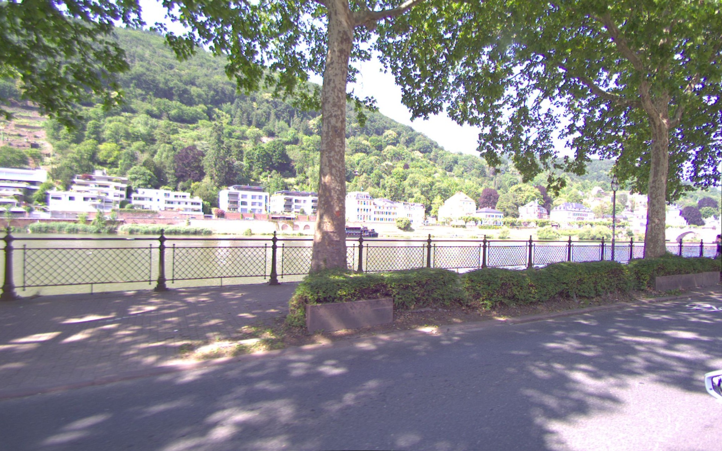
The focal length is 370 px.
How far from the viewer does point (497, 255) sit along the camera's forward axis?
13572mm

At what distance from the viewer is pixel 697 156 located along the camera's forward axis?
61.2 ft

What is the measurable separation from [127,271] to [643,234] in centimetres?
1527

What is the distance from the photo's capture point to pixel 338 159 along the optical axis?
6.61 m

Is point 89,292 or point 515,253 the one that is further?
point 515,253

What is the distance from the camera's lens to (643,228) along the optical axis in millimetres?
12602

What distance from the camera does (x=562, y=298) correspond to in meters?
8.66

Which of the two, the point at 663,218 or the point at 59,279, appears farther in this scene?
the point at 663,218

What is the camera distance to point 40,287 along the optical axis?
7.41 metres

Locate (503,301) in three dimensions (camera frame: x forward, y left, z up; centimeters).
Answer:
(768, -290, -146)

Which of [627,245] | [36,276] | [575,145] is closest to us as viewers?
[36,276]

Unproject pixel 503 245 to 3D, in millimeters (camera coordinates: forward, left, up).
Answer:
(13704, -5166, -629)

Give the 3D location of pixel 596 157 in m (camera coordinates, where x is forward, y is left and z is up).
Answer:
(18.85, -11.88, 3.48)

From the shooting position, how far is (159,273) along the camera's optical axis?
8033 millimetres

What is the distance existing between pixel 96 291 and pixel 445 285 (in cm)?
691

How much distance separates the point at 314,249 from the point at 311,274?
2.22 feet

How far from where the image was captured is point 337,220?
6.55 metres

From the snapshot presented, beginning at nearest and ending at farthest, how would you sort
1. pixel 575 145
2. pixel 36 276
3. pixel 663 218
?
1. pixel 36 276
2. pixel 663 218
3. pixel 575 145

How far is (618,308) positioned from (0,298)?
12200mm

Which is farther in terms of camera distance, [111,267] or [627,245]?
[627,245]

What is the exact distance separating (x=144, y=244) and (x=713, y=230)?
30220mm

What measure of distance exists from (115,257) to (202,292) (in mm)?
1931

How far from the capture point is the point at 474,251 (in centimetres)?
1290
